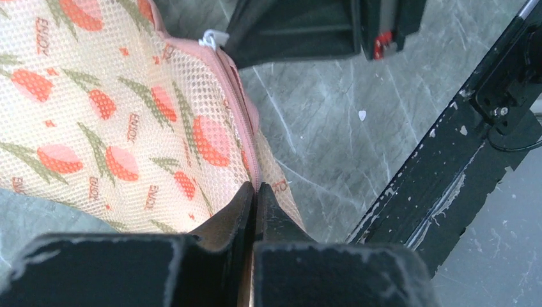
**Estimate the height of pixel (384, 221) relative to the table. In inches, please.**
0.0 inches

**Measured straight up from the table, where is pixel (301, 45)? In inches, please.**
4.5 inches

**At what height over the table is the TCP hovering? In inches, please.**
4.4 inches

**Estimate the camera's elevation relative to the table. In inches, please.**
10.2 inches

